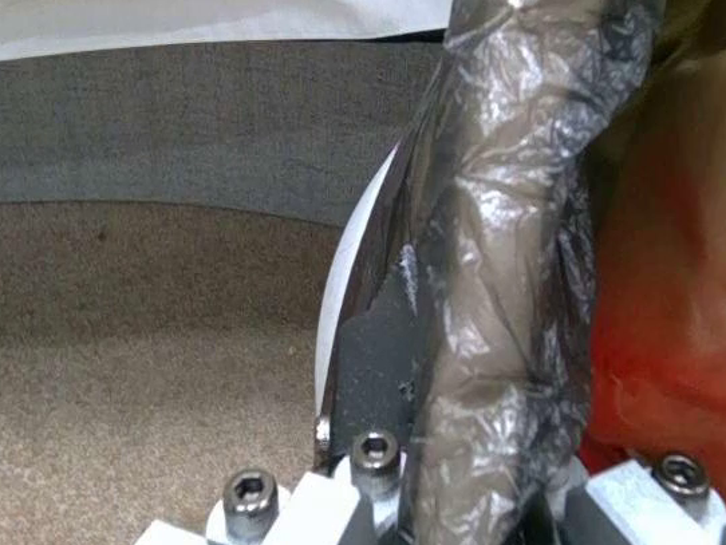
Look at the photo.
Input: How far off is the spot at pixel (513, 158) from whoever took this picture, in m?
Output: I'd say 0.100 metres.
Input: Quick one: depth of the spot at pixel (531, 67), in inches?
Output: It's about 4.0 inches away.
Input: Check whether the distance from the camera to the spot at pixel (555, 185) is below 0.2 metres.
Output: Yes.
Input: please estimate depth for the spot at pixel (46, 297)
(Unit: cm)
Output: Somewhere near 56.4 centimetres.
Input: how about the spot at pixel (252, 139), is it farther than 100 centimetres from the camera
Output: No.
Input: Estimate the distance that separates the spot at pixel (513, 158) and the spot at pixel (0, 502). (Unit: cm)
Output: approx 50.8 centimetres
